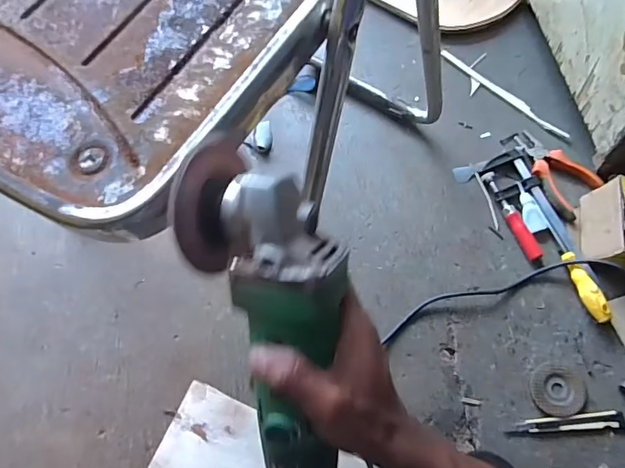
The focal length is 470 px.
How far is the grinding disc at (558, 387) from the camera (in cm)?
64.6
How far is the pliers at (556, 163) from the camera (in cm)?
72.7
